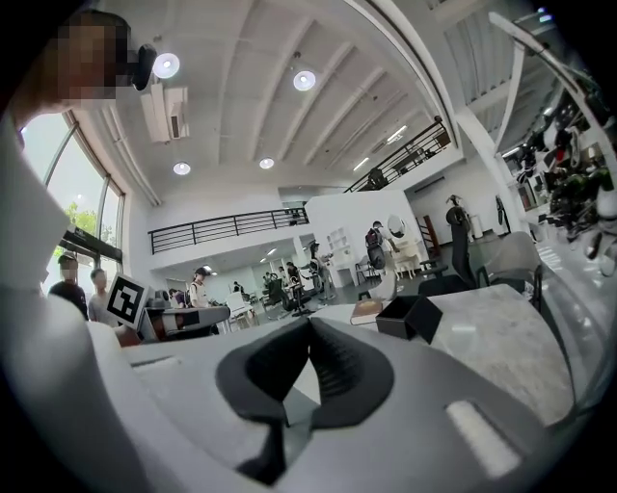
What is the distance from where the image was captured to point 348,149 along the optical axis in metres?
6.648

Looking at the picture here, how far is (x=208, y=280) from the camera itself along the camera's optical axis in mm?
5906

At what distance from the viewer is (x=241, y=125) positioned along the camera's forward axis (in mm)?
3913

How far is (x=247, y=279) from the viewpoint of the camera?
6.718 metres

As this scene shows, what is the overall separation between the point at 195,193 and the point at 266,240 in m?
3.338

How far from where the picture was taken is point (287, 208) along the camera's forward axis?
6.443 m

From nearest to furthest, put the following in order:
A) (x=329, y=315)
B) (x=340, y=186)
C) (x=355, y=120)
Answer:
1. (x=329, y=315)
2. (x=355, y=120)
3. (x=340, y=186)

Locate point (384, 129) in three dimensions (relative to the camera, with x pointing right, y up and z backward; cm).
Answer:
(368.1, 573.5, -554.5)

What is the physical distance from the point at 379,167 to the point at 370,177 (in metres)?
0.554

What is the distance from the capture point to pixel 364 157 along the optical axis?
719.3 cm

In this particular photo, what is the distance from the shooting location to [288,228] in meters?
5.828

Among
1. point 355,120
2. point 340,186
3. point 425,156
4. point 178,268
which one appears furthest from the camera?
point 340,186

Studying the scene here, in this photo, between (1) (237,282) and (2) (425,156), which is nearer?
(2) (425,156)

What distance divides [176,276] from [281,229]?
501.8 cm

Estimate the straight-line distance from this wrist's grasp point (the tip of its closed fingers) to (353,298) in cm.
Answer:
353.3

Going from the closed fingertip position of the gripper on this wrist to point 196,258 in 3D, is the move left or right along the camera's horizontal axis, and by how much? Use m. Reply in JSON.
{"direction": "left", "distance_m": 3.737}

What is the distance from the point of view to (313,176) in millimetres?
7204

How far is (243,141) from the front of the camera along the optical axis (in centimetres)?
455.4

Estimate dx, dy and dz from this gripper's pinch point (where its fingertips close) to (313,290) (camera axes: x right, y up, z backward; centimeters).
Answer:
(16.5, -150.3, -483.8)

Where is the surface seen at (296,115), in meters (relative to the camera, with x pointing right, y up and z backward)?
(-0.477, 4.875, -4.316)

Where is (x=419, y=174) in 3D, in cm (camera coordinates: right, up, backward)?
(339.4, 218.9, -356.9)

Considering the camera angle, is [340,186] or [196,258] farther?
[340,186]

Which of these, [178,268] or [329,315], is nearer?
[329,315]

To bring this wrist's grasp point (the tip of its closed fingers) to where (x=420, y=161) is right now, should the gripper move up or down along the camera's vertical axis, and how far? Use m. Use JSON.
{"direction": "up", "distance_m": 2.846}

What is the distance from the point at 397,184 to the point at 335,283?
13.225 feet

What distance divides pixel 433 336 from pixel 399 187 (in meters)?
5.153

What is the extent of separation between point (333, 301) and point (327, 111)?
21.971 ft
